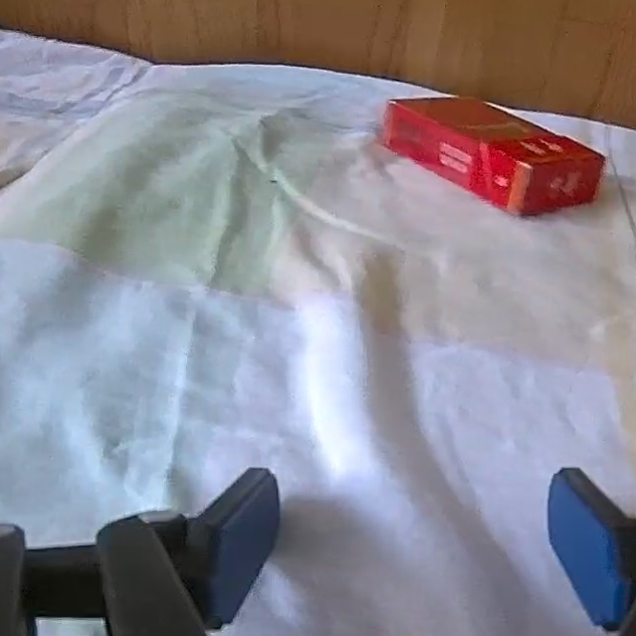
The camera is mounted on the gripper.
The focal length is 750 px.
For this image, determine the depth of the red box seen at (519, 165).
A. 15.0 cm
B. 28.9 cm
B.
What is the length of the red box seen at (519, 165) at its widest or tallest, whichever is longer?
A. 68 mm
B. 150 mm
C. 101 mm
C.
